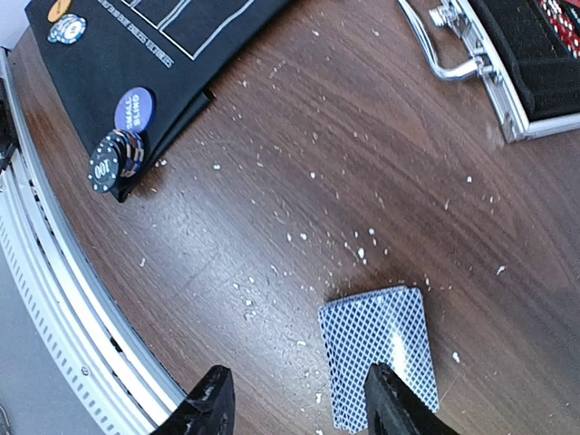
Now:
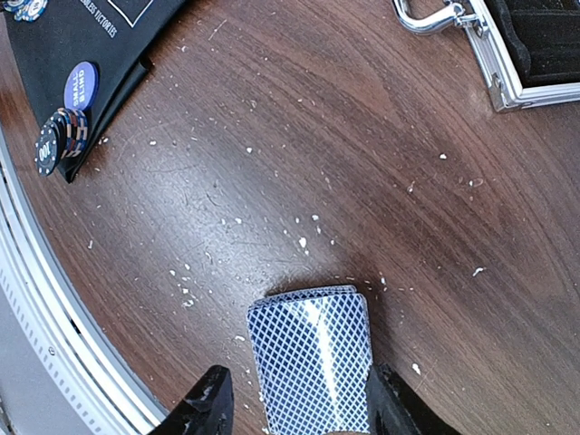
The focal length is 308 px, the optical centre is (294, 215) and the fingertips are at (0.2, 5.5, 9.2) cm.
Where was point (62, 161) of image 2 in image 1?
[117, 180]
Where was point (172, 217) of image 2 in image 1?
[237, 234]
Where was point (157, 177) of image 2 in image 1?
[221, 198]
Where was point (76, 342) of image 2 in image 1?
[115, 360]
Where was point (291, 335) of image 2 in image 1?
[358, 331]
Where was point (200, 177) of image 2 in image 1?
[267, 198]
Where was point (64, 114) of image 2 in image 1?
[123, 135]
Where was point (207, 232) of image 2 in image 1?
[273, 247]
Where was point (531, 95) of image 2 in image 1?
[535, 129]
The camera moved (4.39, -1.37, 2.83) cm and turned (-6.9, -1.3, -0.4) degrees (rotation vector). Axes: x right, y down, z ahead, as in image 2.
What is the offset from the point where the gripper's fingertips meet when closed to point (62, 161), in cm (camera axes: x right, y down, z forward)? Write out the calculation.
Match in image 1: (117, 180)
Lens distortion: too large to triangulate
Estimated depth ≈ 20.2 cm
Right of the camera ≈ -19.2 cm
Down from the camera ≈ -4.4 cm
From the fingertips = (right, down, depth) - fingertips = (-19.2, -4.4, 20.2) - (0.2, 5.5, 9.2) = (-19.4, -9.9, 11.0) cm
Is that point where the fingertips would close? no
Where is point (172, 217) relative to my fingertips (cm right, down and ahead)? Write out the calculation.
Match in image 1: (237, 234)
Lens distortion: too large to triangulate
Estimated depth ≈ 18.9 cm
Right of the camera ≈ -7.9 cm
Down from the camera ≈ 0.1 cm
From the fingertips = (right, down, depth) - fingertips = (-7.9, 0.1, 18.9) - (0.2, 5.5, 9.2) = (-8.1, -5.4, 9.7) cm
Is that point where the fingertips would close? no
